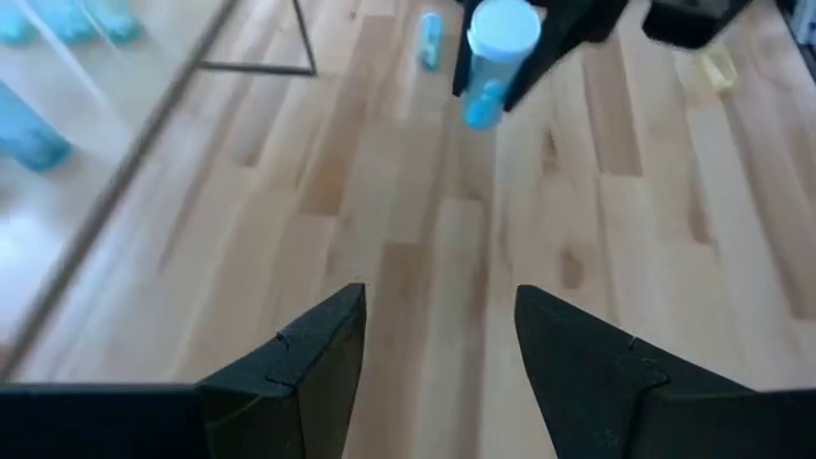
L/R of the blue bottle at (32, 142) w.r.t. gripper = left
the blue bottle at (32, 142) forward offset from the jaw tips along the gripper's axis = 0.107 m
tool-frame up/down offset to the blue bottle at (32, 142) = up by 0.029 m
